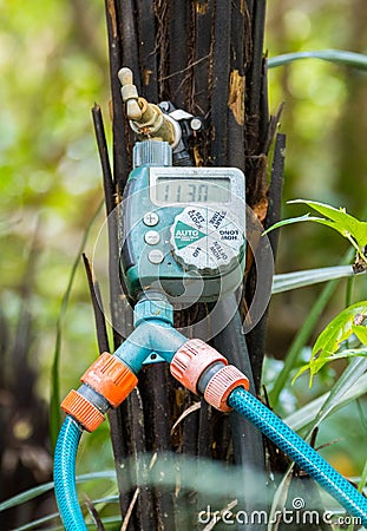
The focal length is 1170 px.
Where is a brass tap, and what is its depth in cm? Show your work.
Location: (146, 113)
Endpoints: (118, 72), (172, 146)
Apparent size = sqrt((172 - 118)^2 + (146 - 72)^2) = 92 px
Physical size ≈ 7.9 cm
Distance from the camera = focal length * physical size / apparent size = 1170 * 7.9 / 92 = 100.5 cm
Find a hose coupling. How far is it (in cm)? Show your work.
Location: (207, 373)
Endpoints: (177, 351), (247, 389)
Apparent size = sqrt((247 - 177)^2 + (389 - 351)^2) = 80 px
Physical size ≈ 6.4 cm
Distance from the camera = focal length * physical size / apparent size = 1170 * 6.4 / 80 = 93.6 cm
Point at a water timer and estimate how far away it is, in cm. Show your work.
Location: (182, 228)
Endpoints: (162, 142), (198, 300)
Apparent size = sqrt((198 - 162)^2 + (300 - 142)^2) = 162 px
Physical size ≈ 13.7 cm
Distance from the camera = focal length * physical size / apparent size = 1170 * 13.7 / 162 = 98.9 cm
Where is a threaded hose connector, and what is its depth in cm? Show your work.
Location: (194, 362)
Endpoints: (176, 378), (211, 347)
Apparent size = sqrt((211 - 176)^2 + (378 - 347)^2) = 47 px
Physical size ≈ 3.8 cm
Distance from the camera = focal length * physical size / apparent size = 1170 * 3.8 / 47 = 94.6 cm
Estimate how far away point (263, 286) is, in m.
1.082
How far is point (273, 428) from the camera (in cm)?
91.8
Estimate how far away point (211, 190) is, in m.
1.007
